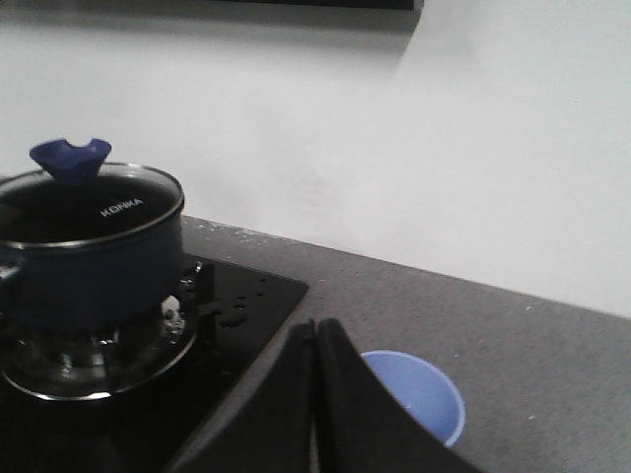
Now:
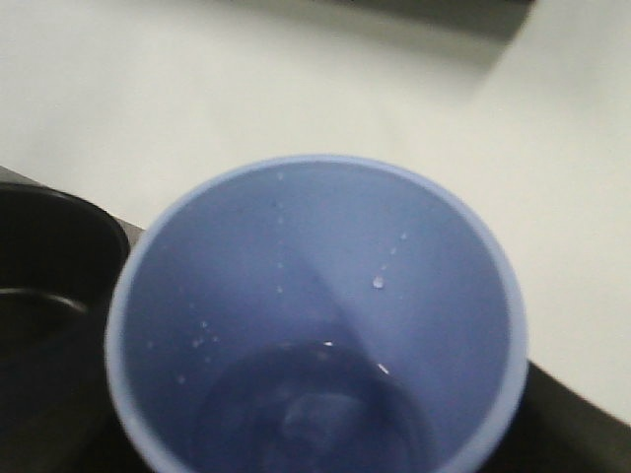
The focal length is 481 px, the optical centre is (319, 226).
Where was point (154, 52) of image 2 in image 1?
[162, 72]
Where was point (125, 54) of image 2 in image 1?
[140, 77]
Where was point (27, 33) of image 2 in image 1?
[61, 74]
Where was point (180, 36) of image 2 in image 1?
[180, 57]
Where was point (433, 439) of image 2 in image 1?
on the gripper
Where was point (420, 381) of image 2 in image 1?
on the gripper
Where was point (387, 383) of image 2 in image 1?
on the gripper
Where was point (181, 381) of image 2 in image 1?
on the gripper
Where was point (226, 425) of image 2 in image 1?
on the gripper
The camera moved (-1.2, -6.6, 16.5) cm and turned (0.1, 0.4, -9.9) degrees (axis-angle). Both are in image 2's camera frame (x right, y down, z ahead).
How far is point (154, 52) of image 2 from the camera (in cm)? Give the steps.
Same point in image 1: (162, 72)
Lens distortion: small
Corrected for the turn = (162, 72) rotated by (-0.1, -0.4, 9.9) degrees = (187, 48)
Shift in x = 187 - 154 = 33 px
Pixels from centre = 187 - 319 = -132 px
Depth = (focal length * move right - pixels from centre * move ahead) / shift = (481 * (-1.2) - (-132) * 16.5) / 33 = (-577.2 - (-2178)) / 33 = 1600.8 / 33 = 48.5 cm
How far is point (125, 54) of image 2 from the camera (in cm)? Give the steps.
Same point in image 1: (140, 77)
Lens distortion: small
Corrected for the turn = (140, 77) rotated by (-0.1, -0.4, 9.9) degrees = (165, 49)
Shift in x = 165 - 125 = 40 px
Pixels from centre = 165 - 319 = -154 px
Depth = (focal length * move right - pixels from centre * move ahead) / shift = (481 * (-1.2) - (-154) * 16.5) / 40 = (-577.2 - (-2541)) / 40 = 1963.8 / 40 = 49.1 cm
